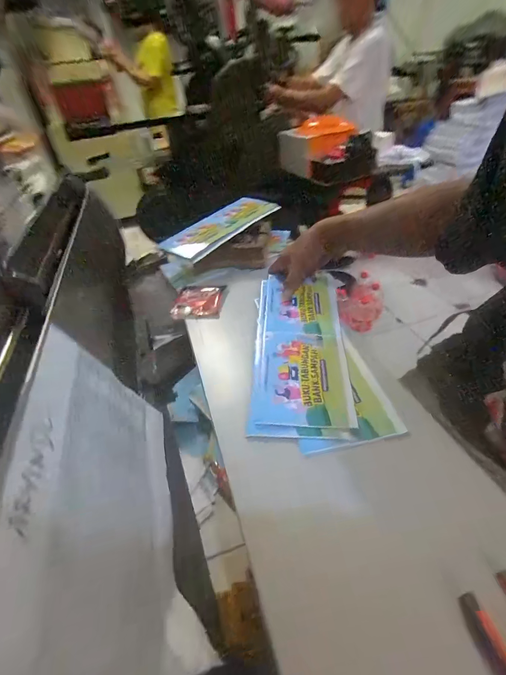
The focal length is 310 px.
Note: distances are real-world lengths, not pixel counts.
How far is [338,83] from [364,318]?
999 mm

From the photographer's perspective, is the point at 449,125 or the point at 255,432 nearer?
the point at 255,432

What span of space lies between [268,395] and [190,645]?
9.25 inches

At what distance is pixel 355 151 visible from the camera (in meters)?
1.032

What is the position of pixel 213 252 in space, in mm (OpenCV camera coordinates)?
(-78, -167, 613)

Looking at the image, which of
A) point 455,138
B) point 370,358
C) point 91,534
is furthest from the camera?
point 455,138

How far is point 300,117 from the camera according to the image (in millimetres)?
1263

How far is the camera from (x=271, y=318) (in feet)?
1.597

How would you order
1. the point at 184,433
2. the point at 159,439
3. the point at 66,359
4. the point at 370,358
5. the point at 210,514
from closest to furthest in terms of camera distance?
1. the point at 66,359
2. the point at 159,439
3. the point at 210,514
4. the point at 184,433
5. the point at 370,358

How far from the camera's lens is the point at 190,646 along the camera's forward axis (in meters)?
0.253

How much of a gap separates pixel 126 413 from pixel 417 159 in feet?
4.391

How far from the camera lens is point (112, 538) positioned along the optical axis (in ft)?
0.854

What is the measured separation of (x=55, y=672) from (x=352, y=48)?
6.312 feet

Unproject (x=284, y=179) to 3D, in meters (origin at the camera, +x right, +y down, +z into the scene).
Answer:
(0.117, -0.589, 1.165)

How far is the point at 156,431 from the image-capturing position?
42.5 centimetres

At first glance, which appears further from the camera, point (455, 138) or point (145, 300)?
point (455, 138)

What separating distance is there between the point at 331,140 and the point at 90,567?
1.262 meters

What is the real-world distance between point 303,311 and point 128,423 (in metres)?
0.298

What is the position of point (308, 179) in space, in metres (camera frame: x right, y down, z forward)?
(0.202, -0.571, 1.130)

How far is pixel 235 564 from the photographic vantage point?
0.802m

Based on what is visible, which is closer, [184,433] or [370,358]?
[184,433]

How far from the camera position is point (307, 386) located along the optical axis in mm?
393

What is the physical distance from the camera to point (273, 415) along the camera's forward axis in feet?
1.209
